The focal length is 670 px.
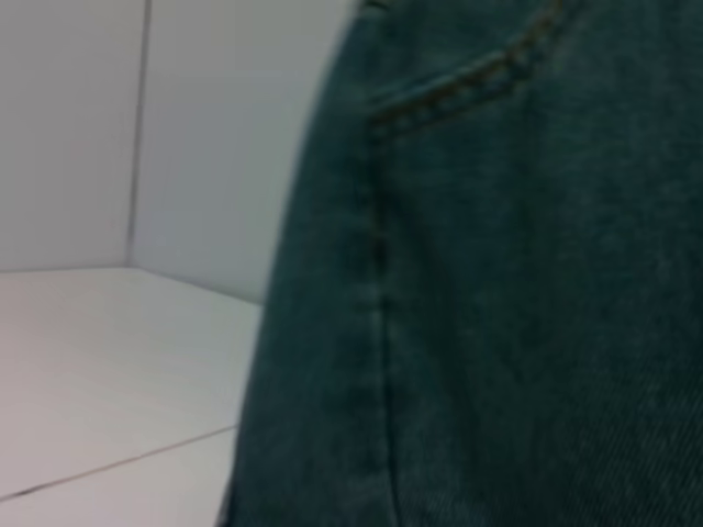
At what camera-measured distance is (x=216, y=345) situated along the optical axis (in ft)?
2.258

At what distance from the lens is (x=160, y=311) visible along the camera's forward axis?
79.6 cm

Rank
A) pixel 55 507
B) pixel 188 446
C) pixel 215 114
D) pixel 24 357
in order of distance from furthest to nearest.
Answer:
pixel 215 114 > pixel 24 357 > pixel 188 446 > pixel 55 507

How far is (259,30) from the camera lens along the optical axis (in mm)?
824

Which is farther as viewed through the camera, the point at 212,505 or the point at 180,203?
the point at 180,203

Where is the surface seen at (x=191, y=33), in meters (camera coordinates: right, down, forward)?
(-0.198, -0.303, 0.876)

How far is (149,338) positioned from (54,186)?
13.70 inches

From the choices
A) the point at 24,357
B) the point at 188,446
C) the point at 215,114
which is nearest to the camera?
the point at 188,446

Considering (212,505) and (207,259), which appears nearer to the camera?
(212,505)

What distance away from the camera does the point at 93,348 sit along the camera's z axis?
0.633 metres

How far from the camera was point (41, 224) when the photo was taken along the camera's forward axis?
911mm

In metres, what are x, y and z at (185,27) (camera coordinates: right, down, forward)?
(-0.208, -0.312, 0.881)

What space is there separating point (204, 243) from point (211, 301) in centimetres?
8.9

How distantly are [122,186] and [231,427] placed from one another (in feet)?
1.920

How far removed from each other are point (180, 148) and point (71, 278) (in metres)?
0.229

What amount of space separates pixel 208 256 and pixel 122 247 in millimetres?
162

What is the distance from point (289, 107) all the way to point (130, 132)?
277 millimetres

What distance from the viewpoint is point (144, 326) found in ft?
2.377

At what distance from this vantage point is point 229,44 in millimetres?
850

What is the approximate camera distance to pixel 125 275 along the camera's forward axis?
97.5 cm

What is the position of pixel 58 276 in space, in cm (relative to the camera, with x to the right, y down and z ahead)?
(-38.8, 1.3, 91.7)

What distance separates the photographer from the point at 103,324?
71.6 cm
